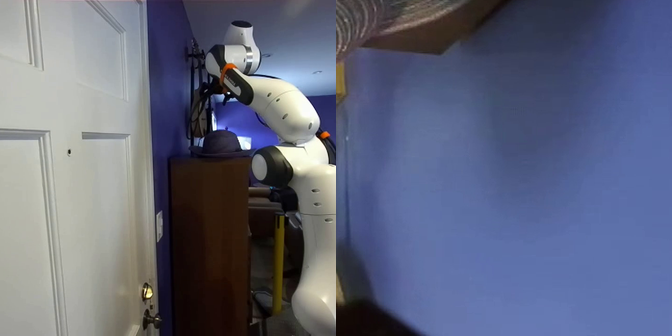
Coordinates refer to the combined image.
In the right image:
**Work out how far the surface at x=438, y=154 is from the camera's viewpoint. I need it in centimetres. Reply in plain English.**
The z-distance from the camera to the surface at x=438, y=154 is 79.1 cm.

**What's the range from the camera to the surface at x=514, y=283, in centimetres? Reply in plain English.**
From the lens, the surface at x=514, y=283 is about 65.4 cm away.

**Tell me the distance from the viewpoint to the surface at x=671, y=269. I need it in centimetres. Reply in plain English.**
The z-distance from the camera to the surface at x=671, y=269 is 49.9 cm.

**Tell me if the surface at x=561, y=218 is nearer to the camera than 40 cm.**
no

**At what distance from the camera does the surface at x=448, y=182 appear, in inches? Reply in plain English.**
The z-distance from the camera to the surface at x=448, y=182 is 30.3 in.

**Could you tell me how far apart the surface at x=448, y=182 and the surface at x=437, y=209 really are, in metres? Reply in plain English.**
Straight-line distance, the surface at x=448, y=182 to the surface at x=437, y=209: 0.036 m.

